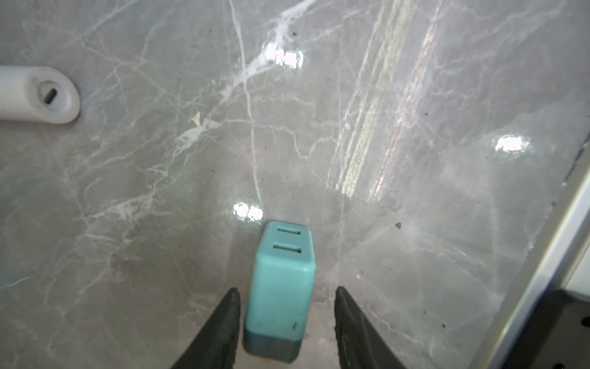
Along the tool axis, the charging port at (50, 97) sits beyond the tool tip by 5 centimeters.
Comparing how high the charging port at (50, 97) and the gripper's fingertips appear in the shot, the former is higher.
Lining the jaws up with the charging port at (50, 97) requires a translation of 12 centimeters left and 8 centimeters up.
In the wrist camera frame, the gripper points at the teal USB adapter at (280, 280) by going up.
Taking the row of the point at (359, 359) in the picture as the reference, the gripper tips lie above it.
